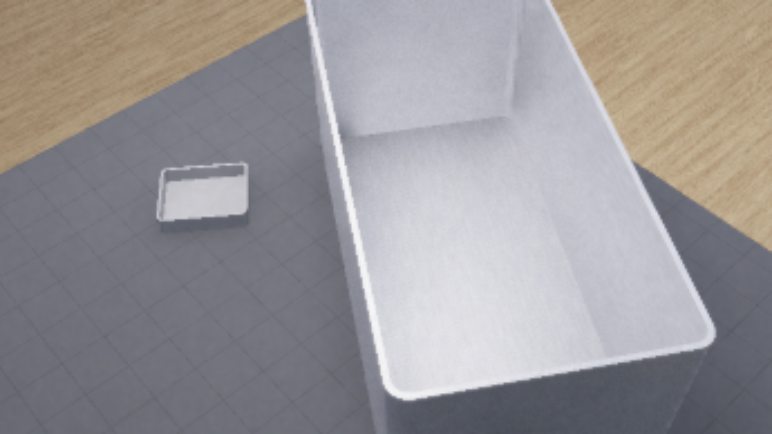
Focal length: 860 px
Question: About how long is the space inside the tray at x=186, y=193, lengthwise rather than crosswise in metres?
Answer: 0.067

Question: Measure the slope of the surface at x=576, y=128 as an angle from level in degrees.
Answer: 90

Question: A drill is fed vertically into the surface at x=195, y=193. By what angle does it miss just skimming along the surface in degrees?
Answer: 90

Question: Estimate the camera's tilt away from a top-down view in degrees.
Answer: 41

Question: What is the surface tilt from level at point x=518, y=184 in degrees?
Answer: 0

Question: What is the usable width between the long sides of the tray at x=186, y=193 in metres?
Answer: 0.053

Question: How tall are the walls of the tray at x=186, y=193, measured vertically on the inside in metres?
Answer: 0.014

